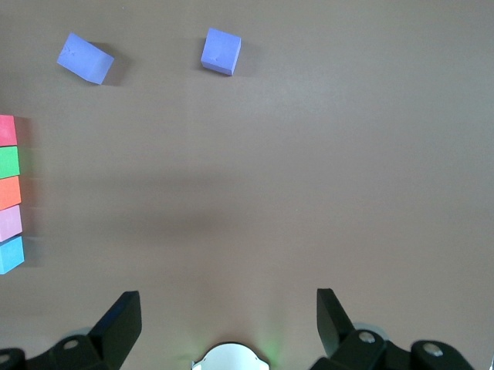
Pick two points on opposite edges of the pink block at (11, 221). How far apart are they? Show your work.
Actual span ≈ 6.2 cm
Opposite edges: (11, 207), (11, 237)
Span in the image = 237 − 207 = 30 px
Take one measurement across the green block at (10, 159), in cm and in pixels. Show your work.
Actual span ≈ 6.1 cm
Opposite edges: (10, 146), (10, 176)
Span in the image = 176 − 146 = 30 px
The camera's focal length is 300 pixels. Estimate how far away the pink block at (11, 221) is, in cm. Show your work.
Distance = focal length × actual span ÷ span in the image = 300 × 6.2 ÷ 30 = 62.0 cm
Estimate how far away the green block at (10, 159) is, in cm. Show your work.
Distance = focal length × actual span ÷ span in the image = 300 × 6.1 ÷ 30 = 61.0 cm
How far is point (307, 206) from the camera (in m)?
0.66
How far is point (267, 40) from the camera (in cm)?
59.3
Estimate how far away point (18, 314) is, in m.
0.69
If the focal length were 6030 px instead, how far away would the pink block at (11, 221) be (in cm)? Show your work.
Distance = focal length × actual span ÷ span in the image = 6030 × 6.2 ÷ 30 = 1246.2 cm
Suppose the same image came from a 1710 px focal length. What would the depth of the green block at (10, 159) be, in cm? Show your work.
Distance = focal length × actual span ÷ span in the image = 1710 × 6.1 ÷ 30 = 347.7 cm
